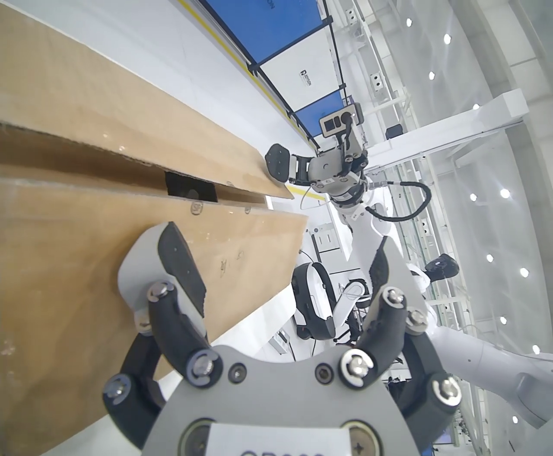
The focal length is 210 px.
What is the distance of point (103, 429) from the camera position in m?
0.207

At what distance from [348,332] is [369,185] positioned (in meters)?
2.724

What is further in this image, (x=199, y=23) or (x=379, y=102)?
(x=379, y=102)

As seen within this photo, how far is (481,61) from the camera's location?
5.208m

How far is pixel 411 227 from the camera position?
776.0cm

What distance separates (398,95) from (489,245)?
19.779 ft

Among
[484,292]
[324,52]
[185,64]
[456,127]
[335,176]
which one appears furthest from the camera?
[484,292]

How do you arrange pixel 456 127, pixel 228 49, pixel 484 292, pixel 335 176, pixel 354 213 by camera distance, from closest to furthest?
pixel 335 176 → pixel 354 213 → pixel 228 49 → pixel 456 127 → pixel 484 292

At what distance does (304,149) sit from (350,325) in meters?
3.670

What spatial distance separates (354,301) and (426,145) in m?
6.474

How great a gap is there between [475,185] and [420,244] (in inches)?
109.34

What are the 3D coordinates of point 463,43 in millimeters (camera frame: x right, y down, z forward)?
(5352, -5439, 5299)

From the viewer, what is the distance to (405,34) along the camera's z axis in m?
6.326

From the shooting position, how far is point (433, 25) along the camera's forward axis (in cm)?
573.1

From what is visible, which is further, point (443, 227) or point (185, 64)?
point (443, 227)

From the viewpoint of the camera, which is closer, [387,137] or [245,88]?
[245,88]

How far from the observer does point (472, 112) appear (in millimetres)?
5408

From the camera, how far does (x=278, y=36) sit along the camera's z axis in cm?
234.6

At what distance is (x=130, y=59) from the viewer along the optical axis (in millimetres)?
1087

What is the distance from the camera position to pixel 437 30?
5.731 meters

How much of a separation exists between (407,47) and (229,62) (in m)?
7.712

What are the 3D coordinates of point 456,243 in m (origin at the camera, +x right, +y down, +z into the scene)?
(6.334, 0.578, 7.214)

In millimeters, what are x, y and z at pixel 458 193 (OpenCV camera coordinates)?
(6380, -1240, 7173)
